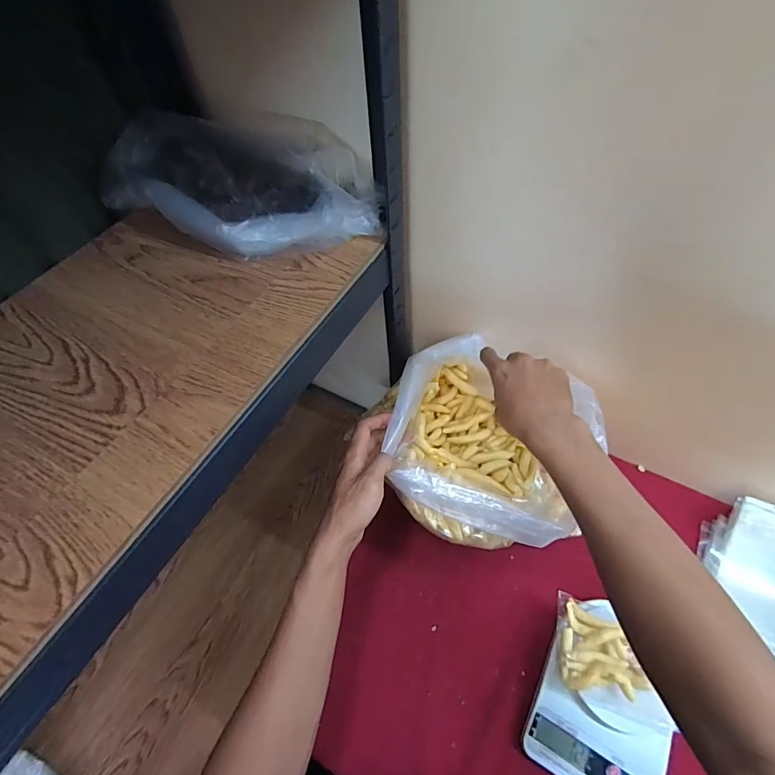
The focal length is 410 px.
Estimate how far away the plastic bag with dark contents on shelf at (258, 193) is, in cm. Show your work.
Edge pixels: (113, 143), (379, 234)
True span ≈ 30.4 cm
Span in the image = √((379 - 113)² + (234 - 143)²) = 281 px
Distance from the camera = focal length × true span / span in the image = 410 × 30.4 / 281 = 44.4 cm
